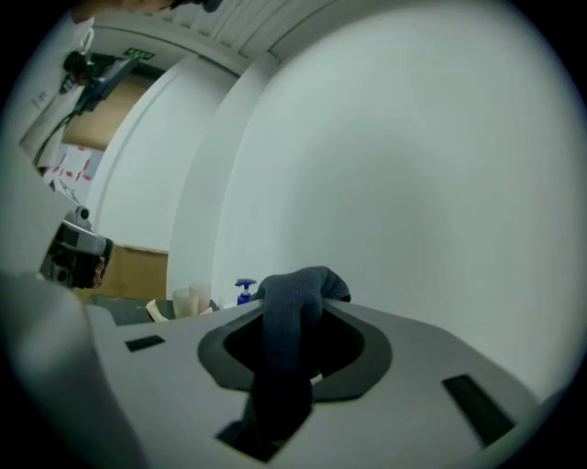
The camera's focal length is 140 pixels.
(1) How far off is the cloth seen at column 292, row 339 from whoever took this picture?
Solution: 6.7 cm
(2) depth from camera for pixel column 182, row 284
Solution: 47.9 cm
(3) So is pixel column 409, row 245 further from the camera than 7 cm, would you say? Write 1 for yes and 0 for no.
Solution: 1
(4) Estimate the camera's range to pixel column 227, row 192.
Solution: 60.7 cm
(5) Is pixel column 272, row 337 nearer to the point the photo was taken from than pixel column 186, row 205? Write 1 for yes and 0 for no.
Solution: 1
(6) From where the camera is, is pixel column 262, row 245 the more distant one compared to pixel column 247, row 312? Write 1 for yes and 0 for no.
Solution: 1
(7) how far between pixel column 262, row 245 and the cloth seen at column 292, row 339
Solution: 27.2 cm
